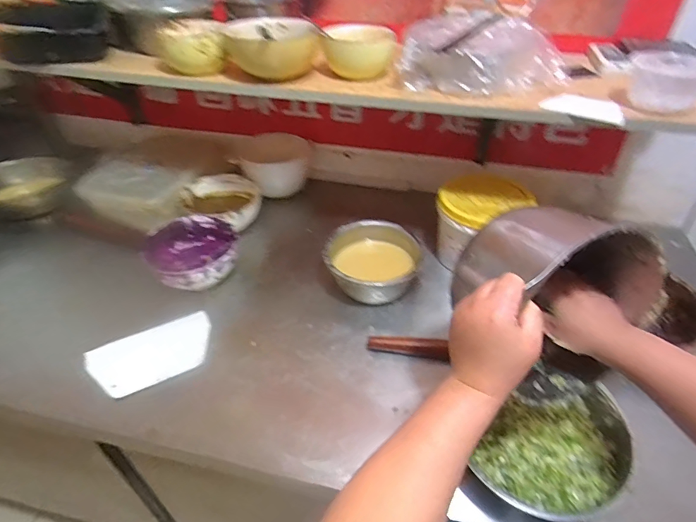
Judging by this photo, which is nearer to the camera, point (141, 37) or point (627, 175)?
point (141, 37)

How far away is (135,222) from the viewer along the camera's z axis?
3.193 feet

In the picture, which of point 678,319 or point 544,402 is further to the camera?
point 678,319

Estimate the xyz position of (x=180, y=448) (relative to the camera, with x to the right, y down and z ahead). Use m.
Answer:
(-0.235, 0.265, 0.598)

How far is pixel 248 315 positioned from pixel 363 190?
1.733ft

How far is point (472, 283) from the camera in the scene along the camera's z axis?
48.9cm

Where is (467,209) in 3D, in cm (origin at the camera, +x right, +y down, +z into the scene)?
(23.8, -10.2, 80.7)

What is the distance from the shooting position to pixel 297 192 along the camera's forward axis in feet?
3.85

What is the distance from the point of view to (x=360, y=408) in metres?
0.65

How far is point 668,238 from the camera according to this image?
1041mm

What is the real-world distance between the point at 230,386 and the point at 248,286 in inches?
9.83

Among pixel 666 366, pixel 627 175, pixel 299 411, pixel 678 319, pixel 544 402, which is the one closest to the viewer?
pixel 666 366

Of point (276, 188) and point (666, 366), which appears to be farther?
point (276, 188)

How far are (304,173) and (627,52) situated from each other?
0.78 m

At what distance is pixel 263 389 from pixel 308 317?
0.580ft

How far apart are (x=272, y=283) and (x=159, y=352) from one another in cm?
24.8

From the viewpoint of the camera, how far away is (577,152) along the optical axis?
0.99 metres

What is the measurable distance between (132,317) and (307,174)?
554 mm

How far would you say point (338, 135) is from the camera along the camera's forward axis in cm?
115.6

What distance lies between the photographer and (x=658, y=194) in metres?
1.06

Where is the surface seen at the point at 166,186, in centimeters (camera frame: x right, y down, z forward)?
(-42.4, -17.5, 100.3)

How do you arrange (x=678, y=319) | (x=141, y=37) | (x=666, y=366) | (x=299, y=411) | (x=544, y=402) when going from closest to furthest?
(x=666, y=366) < (x=544, y=402) < (x=299, y=411) < (x=678, y=319) < (x=141, y=37)

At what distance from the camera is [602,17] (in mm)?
835
